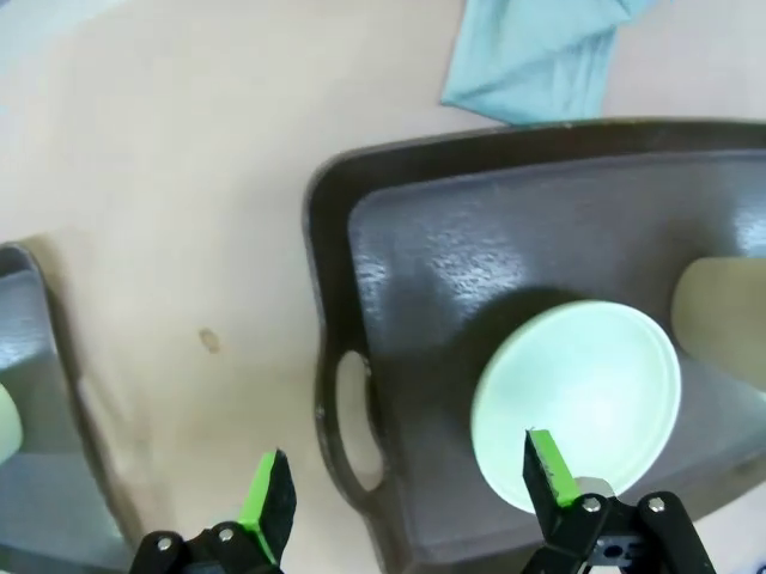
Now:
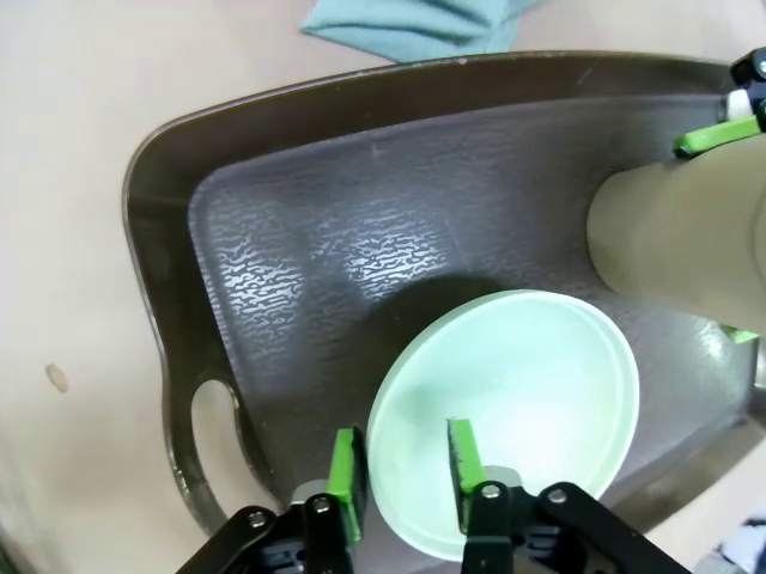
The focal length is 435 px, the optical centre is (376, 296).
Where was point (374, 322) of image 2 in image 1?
[483, 321]
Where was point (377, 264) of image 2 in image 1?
[490, 274]
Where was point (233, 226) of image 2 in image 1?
[381, 236]
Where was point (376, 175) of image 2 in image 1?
[495, 205]
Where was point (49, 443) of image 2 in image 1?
[191, 394]
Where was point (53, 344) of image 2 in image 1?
[214, 312]
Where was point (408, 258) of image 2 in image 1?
[514, 272]
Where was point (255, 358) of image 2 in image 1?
[386, 340]
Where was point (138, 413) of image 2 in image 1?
[280, 375]
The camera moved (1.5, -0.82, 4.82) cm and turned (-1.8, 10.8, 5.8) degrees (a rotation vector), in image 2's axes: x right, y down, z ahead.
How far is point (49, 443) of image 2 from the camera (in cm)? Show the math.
Same point in image 1: (191, 394)
Lens distortion: too large to triangulate
Estimated depth ~ 15.3 cm
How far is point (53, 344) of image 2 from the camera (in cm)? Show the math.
Same point in image 1: (214, 312)
Lens distortion: too large to triangulate
Estimated depth ~ 14.9 cm
